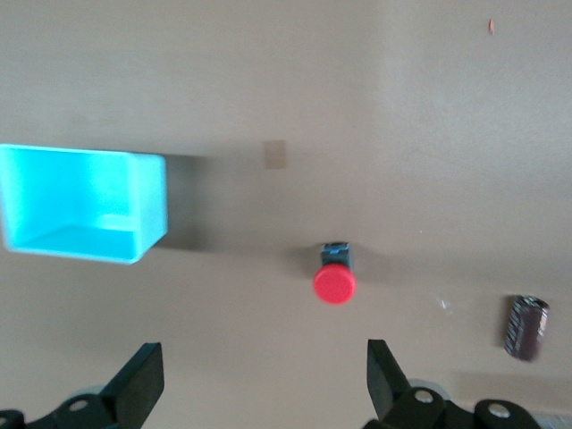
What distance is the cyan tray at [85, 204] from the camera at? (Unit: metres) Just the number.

0.412

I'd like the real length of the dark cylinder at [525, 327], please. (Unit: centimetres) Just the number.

6.6

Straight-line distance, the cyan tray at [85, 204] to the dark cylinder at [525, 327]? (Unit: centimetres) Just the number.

50.7

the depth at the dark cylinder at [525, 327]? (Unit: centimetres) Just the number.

35.3

